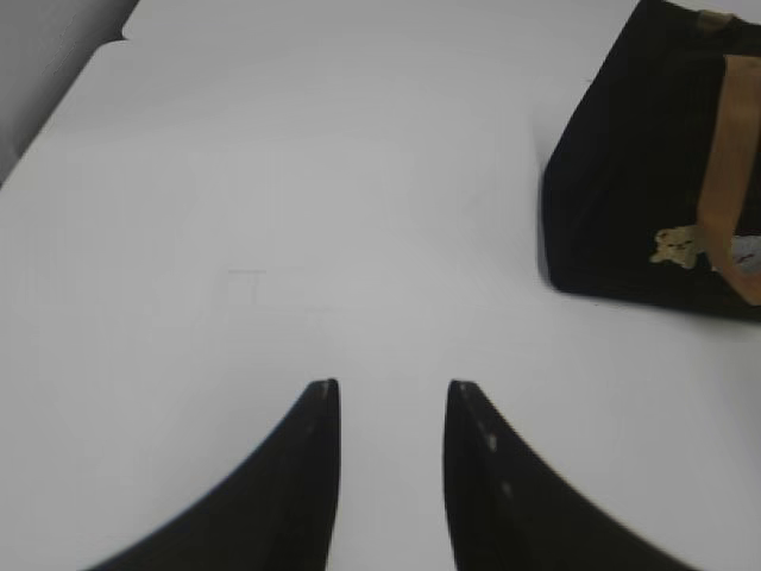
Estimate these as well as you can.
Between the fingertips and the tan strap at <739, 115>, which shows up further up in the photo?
the tan strap at <739, 115>
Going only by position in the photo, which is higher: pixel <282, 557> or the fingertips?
the fingertips
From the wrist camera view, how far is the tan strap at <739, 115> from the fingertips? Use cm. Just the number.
33.2
